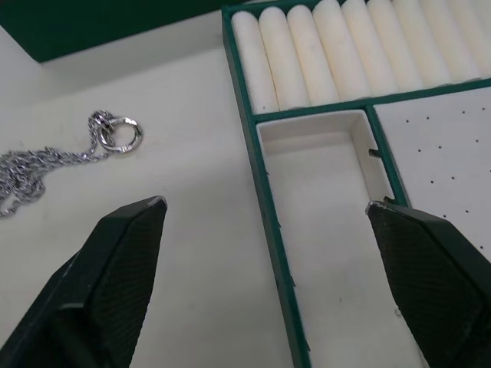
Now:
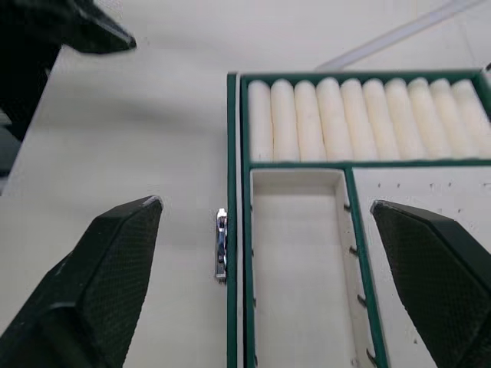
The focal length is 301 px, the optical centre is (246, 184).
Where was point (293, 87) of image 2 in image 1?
moved
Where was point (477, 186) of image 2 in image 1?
out of view
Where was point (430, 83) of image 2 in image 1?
out of view
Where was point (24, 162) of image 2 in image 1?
out of view
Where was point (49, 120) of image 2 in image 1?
out of view
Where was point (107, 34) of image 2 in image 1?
out of view
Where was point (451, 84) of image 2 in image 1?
out of view
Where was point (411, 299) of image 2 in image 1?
on the gripper
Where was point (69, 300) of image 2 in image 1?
on the gripper
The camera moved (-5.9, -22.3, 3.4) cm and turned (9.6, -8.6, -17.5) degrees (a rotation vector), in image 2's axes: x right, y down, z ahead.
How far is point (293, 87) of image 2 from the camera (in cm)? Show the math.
Match in image 1: it moved, so can't triangulate
Estimated depth ≈ 20.1 cm
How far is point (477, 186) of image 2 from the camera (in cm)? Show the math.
Match in image 1: out of view, so can't triangulate
Estimated depth ≈ 16.2 cm
